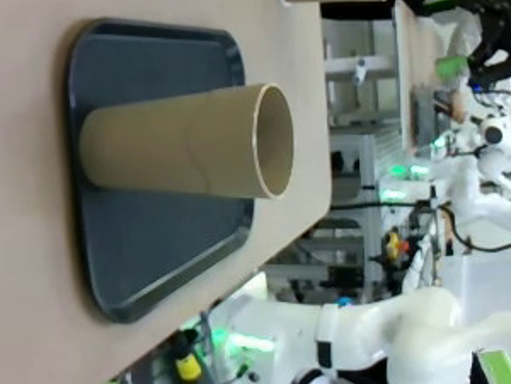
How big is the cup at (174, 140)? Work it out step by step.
Actual size ~ 17.2 cm
Edges: (79, 140), (292, 140)
Size in pixels = 292 - 79 = 213 px
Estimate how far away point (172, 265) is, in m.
0.63
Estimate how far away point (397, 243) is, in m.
2.69
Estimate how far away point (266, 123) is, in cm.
49.0
